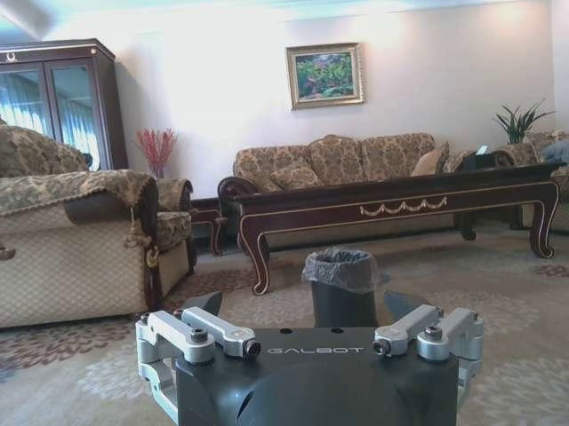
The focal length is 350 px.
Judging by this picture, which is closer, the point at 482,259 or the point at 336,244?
the point at 482,259

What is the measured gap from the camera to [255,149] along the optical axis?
359.6cm

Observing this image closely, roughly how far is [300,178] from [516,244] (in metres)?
1.823

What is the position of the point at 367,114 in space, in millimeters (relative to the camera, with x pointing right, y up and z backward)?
(915, 1171, -3928)

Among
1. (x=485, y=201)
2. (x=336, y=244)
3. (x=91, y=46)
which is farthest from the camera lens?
(x=91, y=46)

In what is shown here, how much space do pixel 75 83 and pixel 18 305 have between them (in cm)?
259.5

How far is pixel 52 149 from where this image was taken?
195.4cm

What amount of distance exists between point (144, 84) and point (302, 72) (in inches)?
67.08

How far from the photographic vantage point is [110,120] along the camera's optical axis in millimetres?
3430

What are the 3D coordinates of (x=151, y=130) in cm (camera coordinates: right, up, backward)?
(-144.6, 94.4, -377.2)

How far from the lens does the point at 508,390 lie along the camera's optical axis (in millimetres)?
798

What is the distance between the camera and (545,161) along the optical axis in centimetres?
253.9

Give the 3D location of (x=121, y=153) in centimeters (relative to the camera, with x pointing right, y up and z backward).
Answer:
(-168.8, 67.1, -359.0)

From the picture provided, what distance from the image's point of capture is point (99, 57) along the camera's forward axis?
3.316m

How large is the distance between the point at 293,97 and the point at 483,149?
7.503 ft

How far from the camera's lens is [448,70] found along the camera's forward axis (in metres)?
3.948

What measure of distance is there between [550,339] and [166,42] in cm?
404.9

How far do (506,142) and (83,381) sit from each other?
454.3 centimetres

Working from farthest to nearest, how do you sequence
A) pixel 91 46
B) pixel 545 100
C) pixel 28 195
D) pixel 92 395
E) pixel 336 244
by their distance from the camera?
pixel 545 100, pixel 91 46, pixel 336 244, pixel 28 195, pixel 92 395

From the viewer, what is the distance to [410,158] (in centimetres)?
363.3

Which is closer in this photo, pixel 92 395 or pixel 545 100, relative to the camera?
pixel 92 395

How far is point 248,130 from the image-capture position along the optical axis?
3.849 m

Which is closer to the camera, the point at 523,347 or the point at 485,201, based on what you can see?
the point at 523,347
